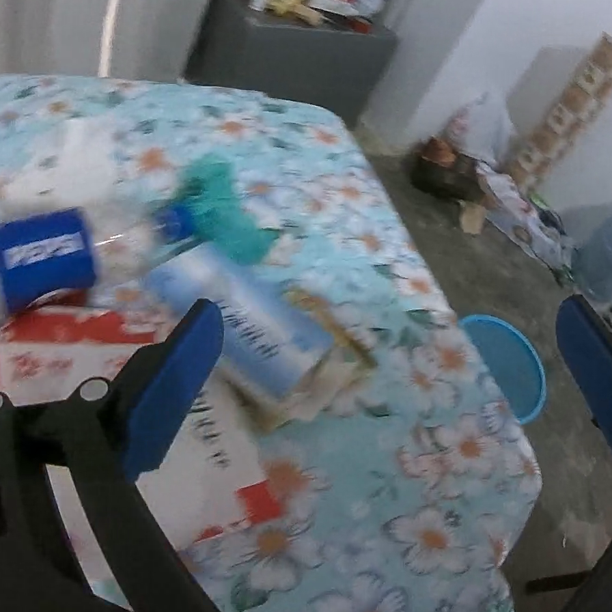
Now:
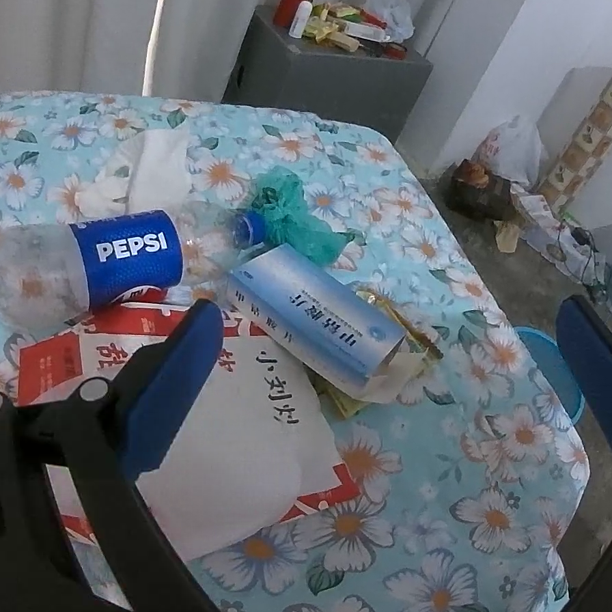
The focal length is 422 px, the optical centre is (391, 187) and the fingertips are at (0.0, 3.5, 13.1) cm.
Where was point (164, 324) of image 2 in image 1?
[79, 330]
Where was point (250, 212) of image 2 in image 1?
[178, 204]
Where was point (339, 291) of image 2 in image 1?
[263, 295]
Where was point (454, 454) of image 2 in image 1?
[389, 470]
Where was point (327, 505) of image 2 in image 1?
[250, 523]
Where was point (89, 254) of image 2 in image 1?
[4, 257]
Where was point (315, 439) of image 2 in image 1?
[237, 455]
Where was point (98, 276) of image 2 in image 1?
[14, 280]
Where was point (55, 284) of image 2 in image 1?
out of view
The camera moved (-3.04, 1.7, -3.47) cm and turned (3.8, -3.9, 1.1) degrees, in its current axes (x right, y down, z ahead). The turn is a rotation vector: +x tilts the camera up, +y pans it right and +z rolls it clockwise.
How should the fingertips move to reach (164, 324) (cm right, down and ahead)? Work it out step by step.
Same point in image 1: (79, 330)
Lens distortion: too large to triangulate
Depth by eye ≈ 24.6 cm
Right of the camera ≈ -15.5 cm
Down from the camera ≈ 9.3 cm
From the fingertips = (right, down, depth) - fingertips = (-15.5, 9.3, 24.6) - (0.0, 3.5, 13.1) = (-15.5, 5.8, 11.5) cm
Between the fingers? no
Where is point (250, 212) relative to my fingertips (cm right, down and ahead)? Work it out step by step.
Same point in image 1: (178, 204)
Lens distortion: too large to triangulate
Depth by eye ≈ 36.2 cm
Right of the camera ≈ -12.6 cm
Down from the camera ≈ 2.2 cm
From the fingertips = (right, down, depth) - fingertips = (-12.6, 2.2, 36.2) - (0.0, 3.5, 13.1) = (-12.6, -1.3, 23.1) cm
Between the fingers? no
